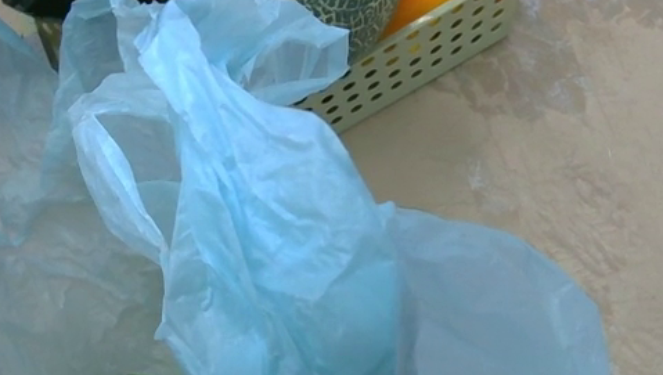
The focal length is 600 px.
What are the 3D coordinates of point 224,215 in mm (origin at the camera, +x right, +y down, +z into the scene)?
(-16, 4, 92)

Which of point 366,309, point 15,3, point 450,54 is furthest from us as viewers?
point 450,54

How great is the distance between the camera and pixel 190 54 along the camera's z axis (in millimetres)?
106

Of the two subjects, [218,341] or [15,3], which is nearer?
[218,341]

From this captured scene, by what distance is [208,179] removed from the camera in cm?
9.4

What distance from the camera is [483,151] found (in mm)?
390

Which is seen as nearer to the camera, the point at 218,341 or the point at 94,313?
the point at 218,341

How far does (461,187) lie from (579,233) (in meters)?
0.075

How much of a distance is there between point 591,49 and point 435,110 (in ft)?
0.363

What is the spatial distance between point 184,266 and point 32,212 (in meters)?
0.266

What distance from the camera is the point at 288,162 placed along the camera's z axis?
0.093m

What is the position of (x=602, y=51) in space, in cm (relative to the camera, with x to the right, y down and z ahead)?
(17.9, -8.9, 39.8)

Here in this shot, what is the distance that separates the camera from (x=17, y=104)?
1.031 ft

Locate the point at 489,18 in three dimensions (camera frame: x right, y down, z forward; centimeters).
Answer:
(9.7, -10.4, 37.5)

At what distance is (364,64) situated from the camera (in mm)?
342

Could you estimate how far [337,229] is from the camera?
0.280 ft

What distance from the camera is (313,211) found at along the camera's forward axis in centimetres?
8.8

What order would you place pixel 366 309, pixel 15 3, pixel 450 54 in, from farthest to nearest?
pixel 450 54
pixel 15 3
pixel 366 309

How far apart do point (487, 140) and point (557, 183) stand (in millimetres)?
51

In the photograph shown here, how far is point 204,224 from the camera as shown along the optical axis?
9.3cm

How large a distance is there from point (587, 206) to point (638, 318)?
7.1cm

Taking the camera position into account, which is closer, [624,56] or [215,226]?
[215,226]

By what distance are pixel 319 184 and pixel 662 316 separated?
1.042ft
